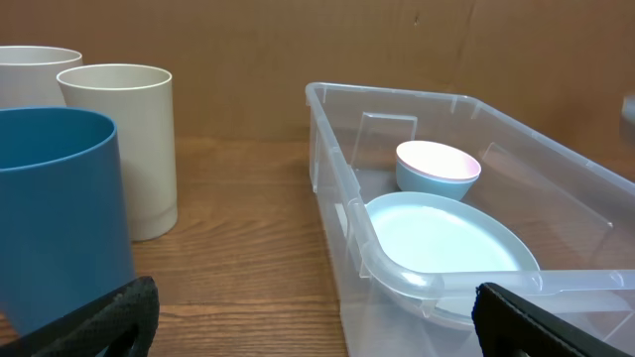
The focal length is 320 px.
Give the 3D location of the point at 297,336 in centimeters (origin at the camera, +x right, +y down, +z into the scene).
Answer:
(-1.8, 13.1, 26.9)

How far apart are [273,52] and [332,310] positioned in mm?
423

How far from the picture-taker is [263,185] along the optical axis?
471 mm

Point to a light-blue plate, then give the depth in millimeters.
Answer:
(447, 243), 373 millimeters

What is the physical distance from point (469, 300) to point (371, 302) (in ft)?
0.198

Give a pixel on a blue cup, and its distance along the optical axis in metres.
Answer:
[60,214], 0.181 metres

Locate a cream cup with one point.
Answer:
(125,144)

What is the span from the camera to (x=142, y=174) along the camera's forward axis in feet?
1.004

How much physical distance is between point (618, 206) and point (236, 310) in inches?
14.26

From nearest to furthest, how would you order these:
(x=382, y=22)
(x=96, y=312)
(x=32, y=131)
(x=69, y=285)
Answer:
(x=96, y=312) < (x=69, y=285) < (x=32, y=131) < (x=382, y=22)

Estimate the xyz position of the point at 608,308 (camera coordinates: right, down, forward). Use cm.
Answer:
(16.0, 7.1, 17.6)

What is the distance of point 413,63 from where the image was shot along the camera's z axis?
58.4cm

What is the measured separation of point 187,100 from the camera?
55.9cm

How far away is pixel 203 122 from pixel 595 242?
0.576m

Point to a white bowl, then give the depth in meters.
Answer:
[438, 166], 0.444 meters

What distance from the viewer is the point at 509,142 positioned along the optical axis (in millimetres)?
430

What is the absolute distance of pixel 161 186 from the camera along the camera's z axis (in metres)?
0.329

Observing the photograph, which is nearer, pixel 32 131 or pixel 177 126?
pixel 32 131

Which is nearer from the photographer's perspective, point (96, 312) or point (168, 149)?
point (96, 312)

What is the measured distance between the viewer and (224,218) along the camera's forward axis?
1.299 ft

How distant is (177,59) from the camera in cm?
52.2
